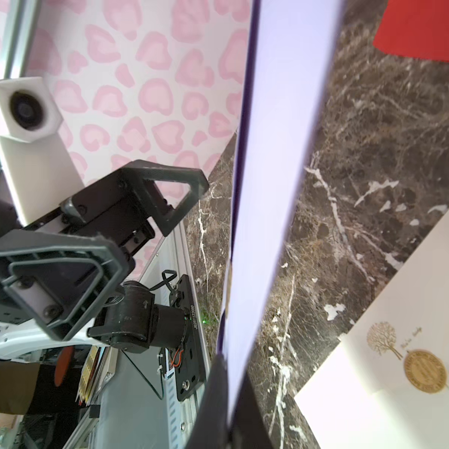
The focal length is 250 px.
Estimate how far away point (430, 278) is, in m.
0.190
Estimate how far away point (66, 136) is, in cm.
53.0
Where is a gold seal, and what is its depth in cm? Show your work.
Location: (424, 368)
Edges: (414, 386), (436, 356)
Size in the image = sqrt((436 - 414)^2 + (386 - 356)^2) = 37 px
Actual size ≈ 2.5 cm
Depth = focal length * actual size / size in the image = 250 * 2.5 / 37 = 16.9 cm
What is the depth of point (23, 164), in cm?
15.5
